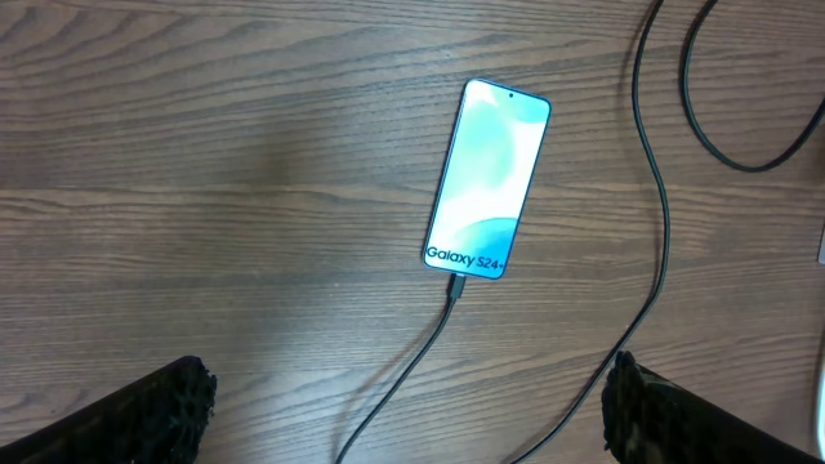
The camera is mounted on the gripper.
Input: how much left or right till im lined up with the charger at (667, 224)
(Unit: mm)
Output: The off-center distance of the charger at (667, 224) from the gripper centerline is 233mm to the right.
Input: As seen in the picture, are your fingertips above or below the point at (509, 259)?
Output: In the picture, the fingertips are below the point at (509, 259).
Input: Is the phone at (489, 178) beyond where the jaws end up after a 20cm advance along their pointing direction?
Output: yes
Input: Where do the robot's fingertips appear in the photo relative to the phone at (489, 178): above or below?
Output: In the photo, the robot's fingertips are below the phone at (489, 178).
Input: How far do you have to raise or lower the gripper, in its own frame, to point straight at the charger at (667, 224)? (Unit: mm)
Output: The up/down move of the end effector in its own frame that lines it up with the charger at (667, 224) is 90mm down.
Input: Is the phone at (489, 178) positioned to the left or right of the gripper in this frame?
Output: Relative to the end effector, the phone at (489, 178) falls on the right.
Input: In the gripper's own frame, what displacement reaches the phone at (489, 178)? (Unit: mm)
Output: In the end effector's own frame, reaching the phone at (489, 178) takes a move of 63mm to the right, 41mm down and 263mm forward.
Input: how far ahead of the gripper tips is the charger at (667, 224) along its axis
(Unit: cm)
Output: The along-axis distance from the fingertips to the charger at (667, 224) works out to 27.7cm.
